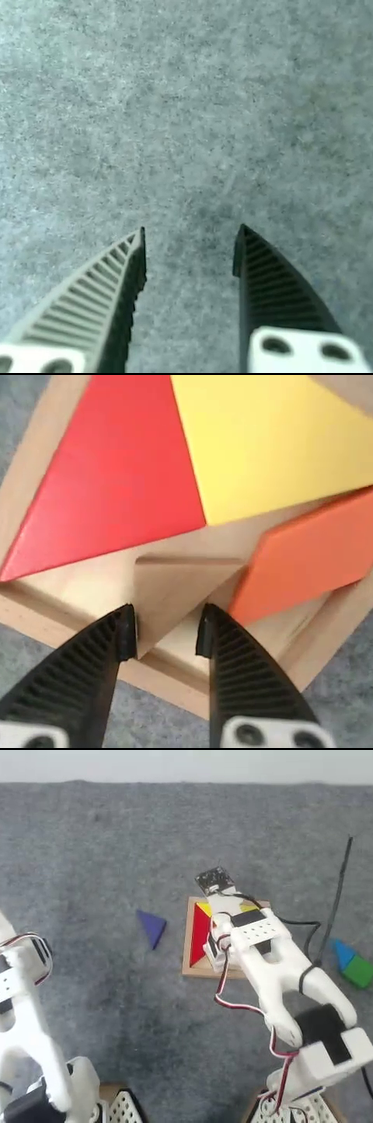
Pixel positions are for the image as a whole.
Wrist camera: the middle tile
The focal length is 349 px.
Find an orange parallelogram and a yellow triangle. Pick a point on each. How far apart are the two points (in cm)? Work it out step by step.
Orange parallelogram: at (324, 550), depth ≈ 11.0 cm
Yellow triangle: at (273, 437), depth ≈ 10.1 cm
Offset across the image ≈ 3.7 cm
Depth offset = 11.0 - 10.1 = 0.9 cm
Total distance = sqrt(offset across the image^2 + depth offset^2) = sqrt(3.7^2 + 0.9^2) = 3.8 cm
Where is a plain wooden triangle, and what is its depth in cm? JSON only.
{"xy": [172, 586], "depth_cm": 11.3}
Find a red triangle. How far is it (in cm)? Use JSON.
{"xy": [113, 475], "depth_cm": 10.4}
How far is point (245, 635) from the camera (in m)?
0.10
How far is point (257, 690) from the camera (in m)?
0.09
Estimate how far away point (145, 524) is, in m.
0.11
